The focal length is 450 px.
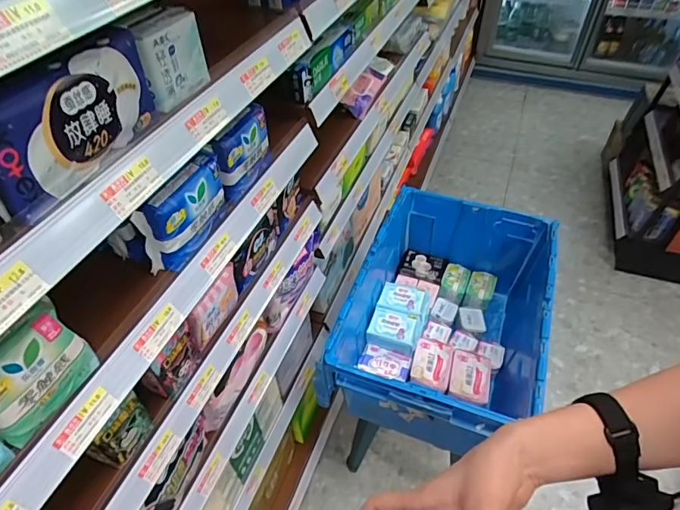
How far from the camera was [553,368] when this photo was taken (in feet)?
5.278

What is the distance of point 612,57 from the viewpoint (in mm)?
2290

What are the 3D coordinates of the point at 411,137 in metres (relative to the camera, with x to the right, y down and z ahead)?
(0.277, -0.456, 1.743)

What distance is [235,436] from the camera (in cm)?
81.1

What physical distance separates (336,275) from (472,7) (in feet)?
4.492

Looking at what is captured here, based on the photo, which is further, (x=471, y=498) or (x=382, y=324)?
(x=382, y=324)

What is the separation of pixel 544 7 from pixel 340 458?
215.6 centimetres

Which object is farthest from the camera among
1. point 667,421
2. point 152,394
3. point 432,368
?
point 432,368

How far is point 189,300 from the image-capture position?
1.869 feet

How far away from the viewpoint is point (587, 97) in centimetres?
222.2

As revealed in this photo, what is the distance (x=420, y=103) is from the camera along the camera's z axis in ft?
5.621

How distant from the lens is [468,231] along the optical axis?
1.213m

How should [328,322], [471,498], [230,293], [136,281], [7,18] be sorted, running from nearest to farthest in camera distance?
1. [7,18]
2. [471,498]
3. [136,281]
4. [230,293]
5. [328,322]

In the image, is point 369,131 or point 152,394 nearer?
point 152,394

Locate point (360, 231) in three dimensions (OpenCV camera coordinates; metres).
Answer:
(0.063, -0.070, 1.362)

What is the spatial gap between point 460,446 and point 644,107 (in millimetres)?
1714

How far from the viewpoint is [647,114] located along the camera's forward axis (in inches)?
71.98

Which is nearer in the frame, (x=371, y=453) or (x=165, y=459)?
(x=165, y=459)

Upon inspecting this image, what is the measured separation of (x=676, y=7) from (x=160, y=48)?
2.643 m

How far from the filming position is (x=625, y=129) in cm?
202.8

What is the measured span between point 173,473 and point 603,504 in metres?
0.540

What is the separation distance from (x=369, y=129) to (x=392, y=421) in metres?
0.685

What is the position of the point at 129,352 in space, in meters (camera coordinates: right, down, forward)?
(-0.227, 0.105, 0.487)
